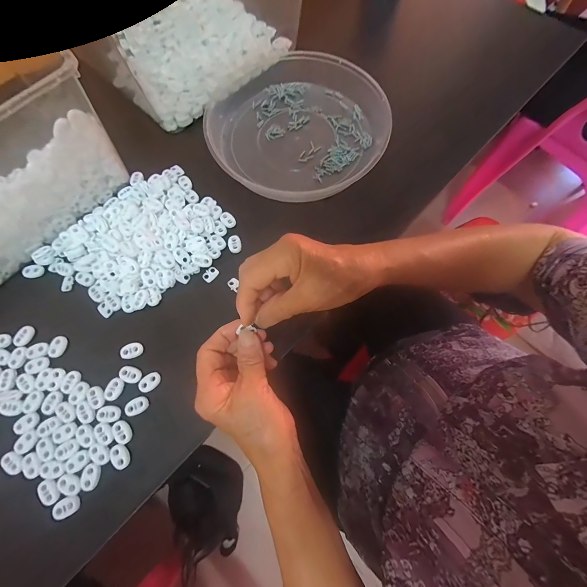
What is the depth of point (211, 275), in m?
0.330
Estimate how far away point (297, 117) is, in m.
0.363
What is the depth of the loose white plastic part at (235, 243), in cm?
34.1
